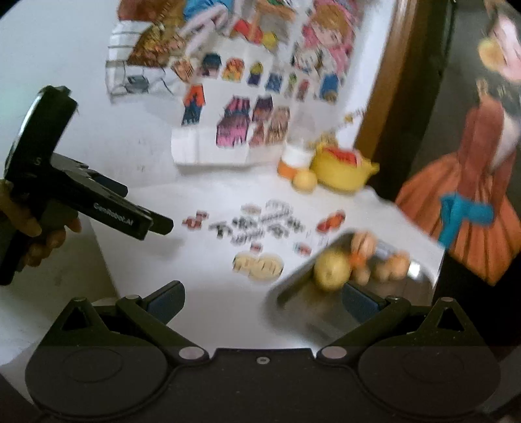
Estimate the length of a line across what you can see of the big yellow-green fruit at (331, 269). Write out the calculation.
True span ~ 5.4 cm
Edges: (318, 285), (344, 254)
Span in the image = sqrt((344 - 318)**2 + (285 - 254)**2) = 40 px
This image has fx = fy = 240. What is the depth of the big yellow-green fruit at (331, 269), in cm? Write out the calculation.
Depth = focal length * true span / span in the image = 240 * 5.4 / 40 = 32.4 cm
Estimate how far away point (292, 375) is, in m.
0.05
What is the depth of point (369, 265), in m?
0.40
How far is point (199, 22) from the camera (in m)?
0.30
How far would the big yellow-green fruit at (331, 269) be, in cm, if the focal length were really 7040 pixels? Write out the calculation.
Depth = focal length * true span / span in the image = 7040 * 5.4 / 40 = 950.4 cm
